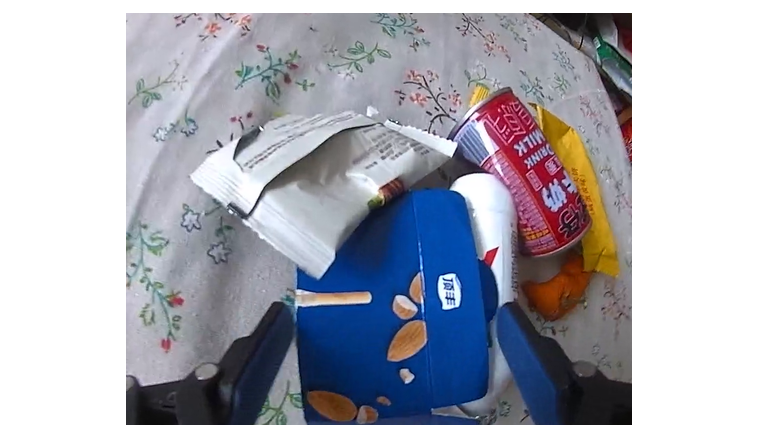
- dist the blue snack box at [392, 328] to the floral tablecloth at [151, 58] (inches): 7
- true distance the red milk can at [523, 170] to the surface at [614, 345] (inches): 7
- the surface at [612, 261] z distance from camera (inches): 7
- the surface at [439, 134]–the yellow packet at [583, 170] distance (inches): 5
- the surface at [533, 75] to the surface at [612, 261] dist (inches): 7
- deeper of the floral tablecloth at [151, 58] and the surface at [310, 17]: surface at [310, 17]
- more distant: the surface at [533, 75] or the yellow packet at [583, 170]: surface at [533, 75]
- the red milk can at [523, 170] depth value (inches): 5
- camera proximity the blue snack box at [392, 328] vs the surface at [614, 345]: blue snack box at [392, 328]
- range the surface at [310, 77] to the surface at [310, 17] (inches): 2
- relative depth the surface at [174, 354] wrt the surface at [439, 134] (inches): -3
